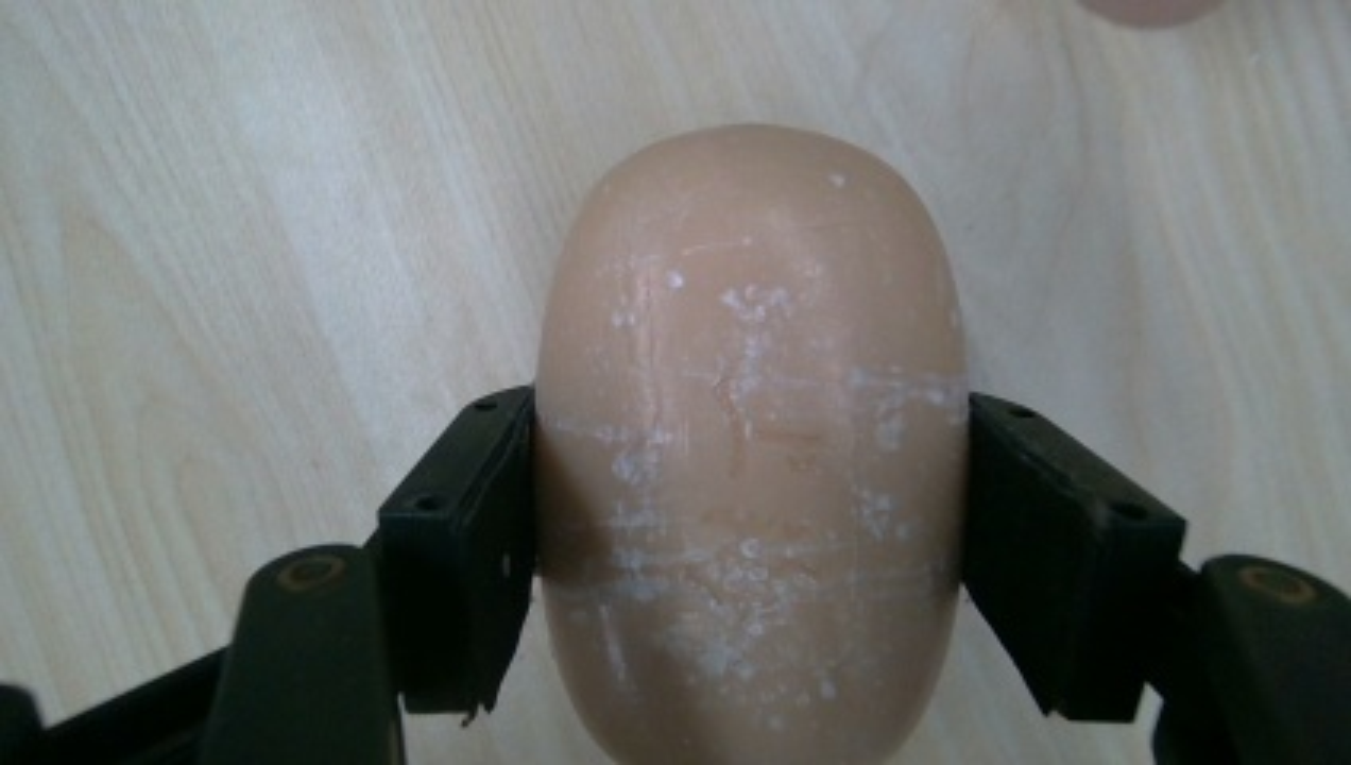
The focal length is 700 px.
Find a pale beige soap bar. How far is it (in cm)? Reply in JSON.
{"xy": [753, 444], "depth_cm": 7.0}
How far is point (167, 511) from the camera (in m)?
0.14
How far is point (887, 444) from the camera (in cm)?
7.1
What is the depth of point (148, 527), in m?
0.14
